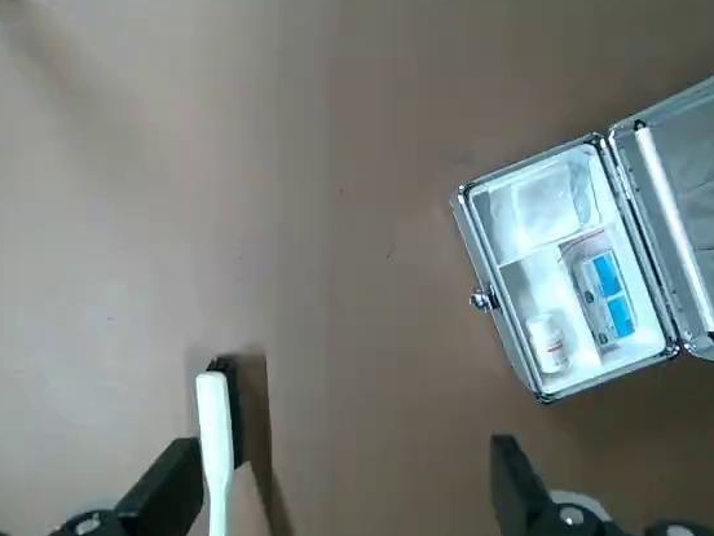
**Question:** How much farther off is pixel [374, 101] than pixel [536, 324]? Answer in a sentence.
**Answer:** The additional distance from the camera to pixel [374, 101], beyond pixel [536, 324], is 0.094 m.

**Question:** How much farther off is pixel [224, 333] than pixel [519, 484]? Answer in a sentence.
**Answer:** The additional distance from the camera to pixel [224, 333], beyond pixel [519, 484], is 0.559 m.

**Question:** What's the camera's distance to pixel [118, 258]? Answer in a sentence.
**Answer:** The estimated depth of pixel [118, 258] from the camera is 0.672 m.

